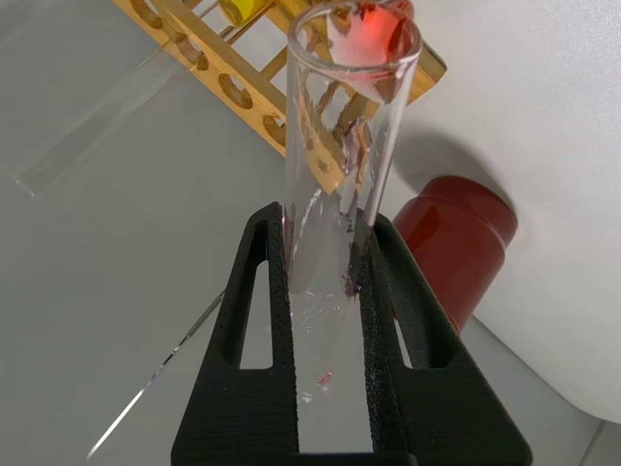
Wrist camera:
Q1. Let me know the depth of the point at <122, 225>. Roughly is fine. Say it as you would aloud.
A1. Four hundred thirteen millimetres.

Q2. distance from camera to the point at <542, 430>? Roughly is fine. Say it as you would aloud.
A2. Five hundred twenty-six millimetres.

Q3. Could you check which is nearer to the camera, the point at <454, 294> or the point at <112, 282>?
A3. The point at <454, 294>.

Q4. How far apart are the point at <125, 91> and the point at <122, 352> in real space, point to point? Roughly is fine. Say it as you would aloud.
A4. Two hundred thirty-three millimetres.

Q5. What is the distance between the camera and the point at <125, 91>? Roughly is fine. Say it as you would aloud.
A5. Four hundred twenty-four millimetres.

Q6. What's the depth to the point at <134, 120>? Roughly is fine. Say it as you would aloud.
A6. Four hundred twenty-four millimetres.

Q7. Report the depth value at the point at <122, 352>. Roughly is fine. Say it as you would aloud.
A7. Four hundred five millimetres.

